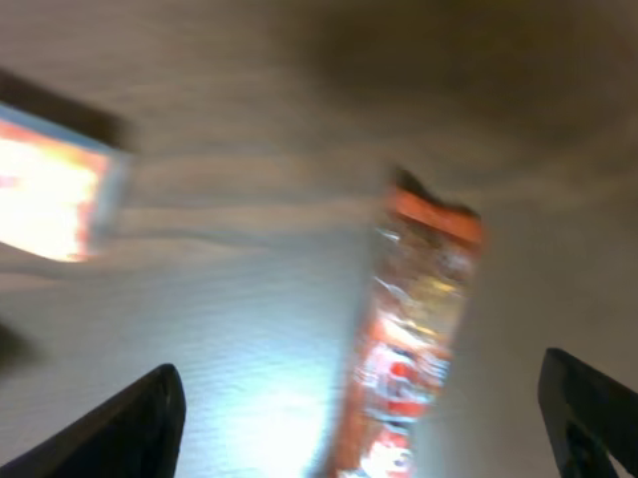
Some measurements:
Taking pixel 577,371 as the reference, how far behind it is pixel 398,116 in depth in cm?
13.3
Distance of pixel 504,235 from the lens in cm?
21.4
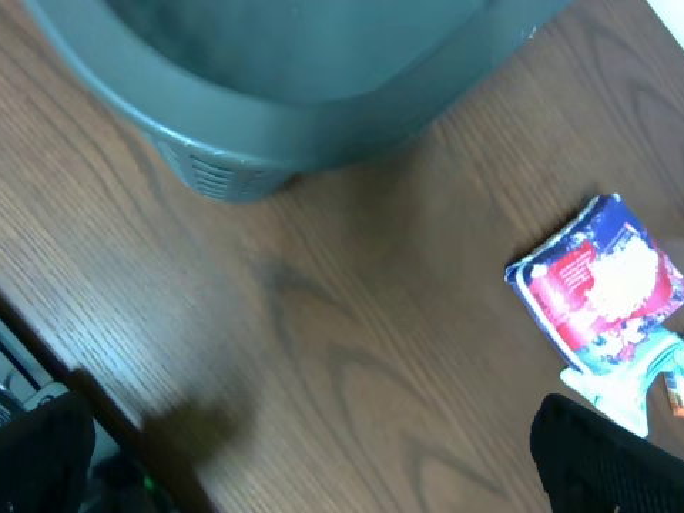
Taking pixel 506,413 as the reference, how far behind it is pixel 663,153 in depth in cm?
10.4
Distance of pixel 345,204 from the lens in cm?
42.9
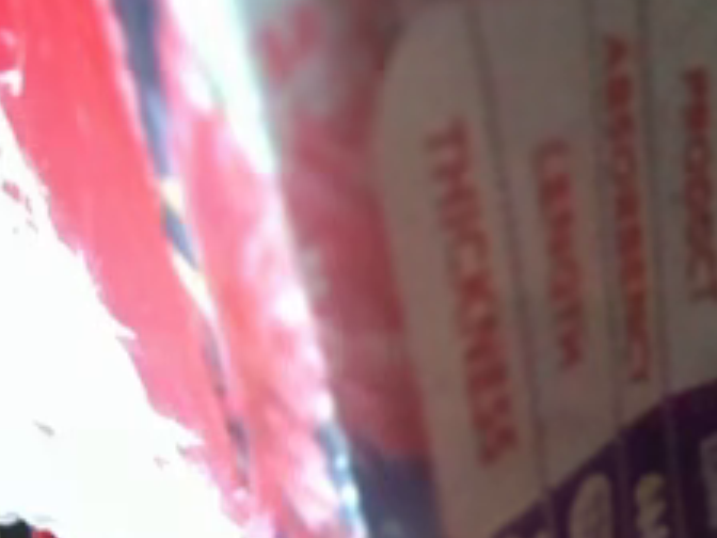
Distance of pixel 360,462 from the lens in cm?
5.4
